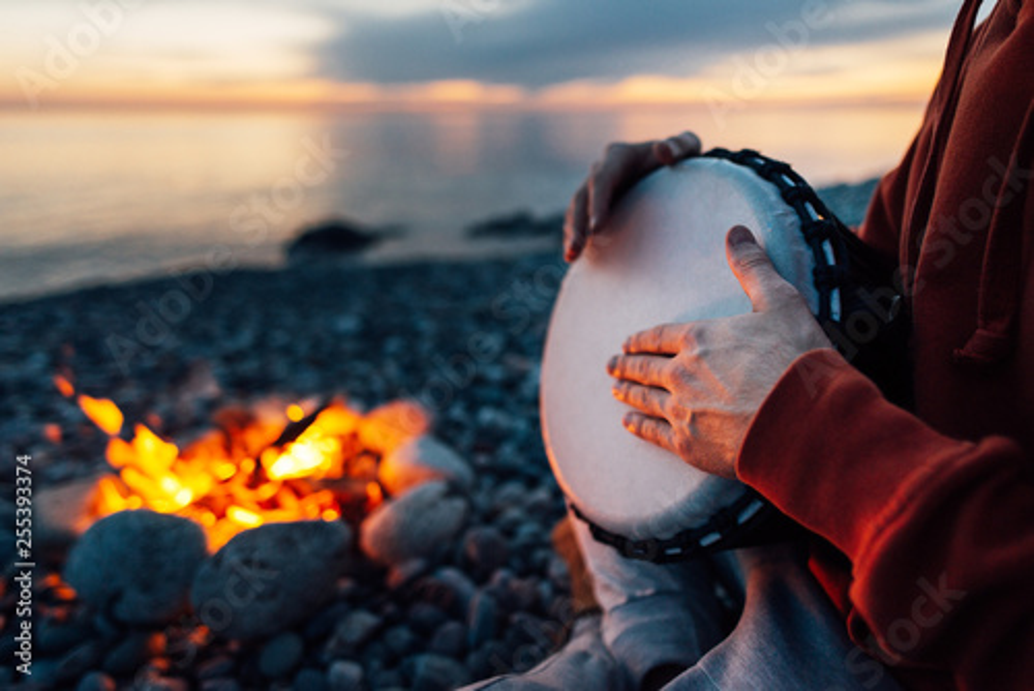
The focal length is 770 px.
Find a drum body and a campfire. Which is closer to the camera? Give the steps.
Drum body: at (637, 298), depth: about 62.5 cm
Campfire: at (247, 464), depth: about 98.4 cm
Compare the depths: 62.5 < 98.4
Closer to the camera: drum body
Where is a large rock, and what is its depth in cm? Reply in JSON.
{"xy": [271, 578], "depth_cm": 77.5}
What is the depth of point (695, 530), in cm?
52.2
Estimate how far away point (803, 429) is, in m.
0.422
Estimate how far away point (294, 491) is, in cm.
94.2
